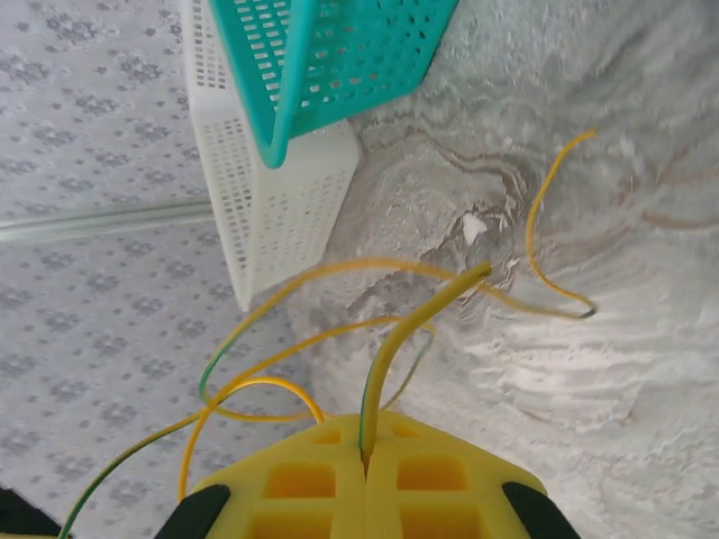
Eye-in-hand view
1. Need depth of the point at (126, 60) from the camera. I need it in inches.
21.9 in
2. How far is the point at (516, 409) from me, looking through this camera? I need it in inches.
10.2 in
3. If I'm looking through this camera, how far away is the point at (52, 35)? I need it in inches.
19.8 in
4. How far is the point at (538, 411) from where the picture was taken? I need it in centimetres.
24.1 cm
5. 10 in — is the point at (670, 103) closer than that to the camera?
yes
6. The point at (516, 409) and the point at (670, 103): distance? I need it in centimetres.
17.7 cm
